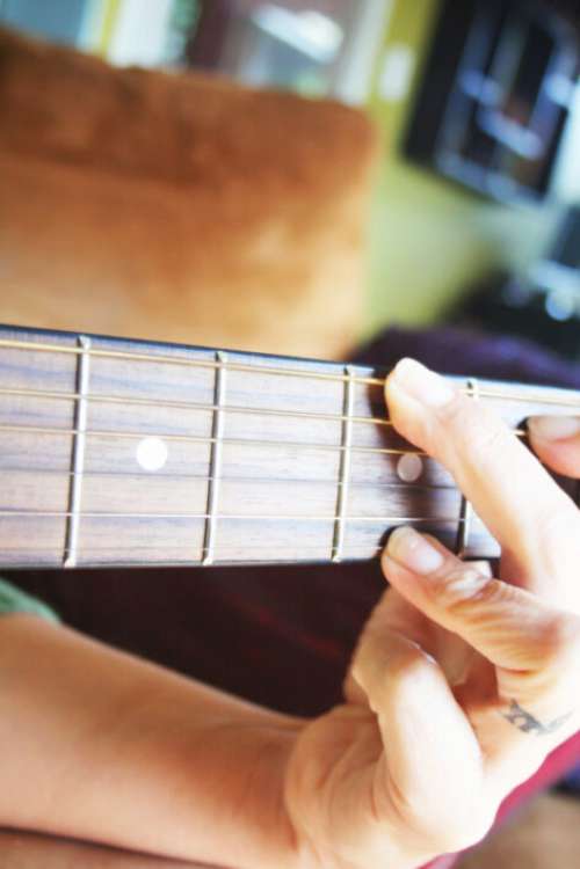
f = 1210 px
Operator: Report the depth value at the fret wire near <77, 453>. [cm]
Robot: 26.6
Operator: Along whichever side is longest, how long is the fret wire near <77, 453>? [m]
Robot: 0.051
